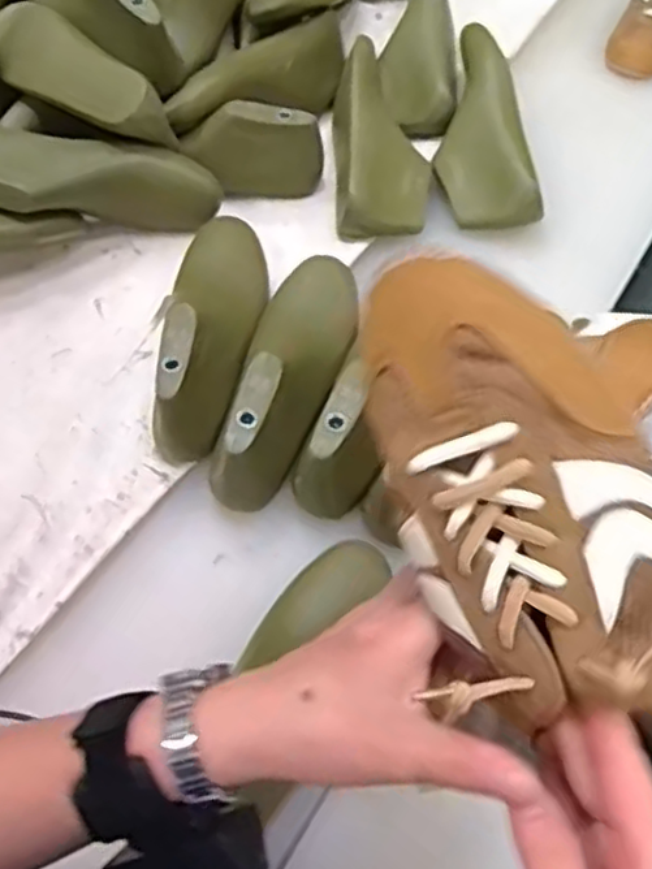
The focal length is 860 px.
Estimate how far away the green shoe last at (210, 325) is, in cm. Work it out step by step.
Opposite edges: (247, 223), (161, 454)
Actual span ≈ 22.0 cm
Span in pixels = √((247 - 161)² + (454 - 223)²) = 246 px
Depth = focal length · actual span / span in pixels = 860 · 22.0 / 246 = 76.9 cm
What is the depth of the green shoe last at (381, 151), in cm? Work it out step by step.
Opposite edges: (366, 36), (375, 238)
Actual span ≈ 21.0 cm
Span in pixels = √((375 - 366)² + (238 - 36)²) = 202 px
Depth = focal length · actual span / span in pixels = 860 · 21.0 / 202 = 89.4 cm
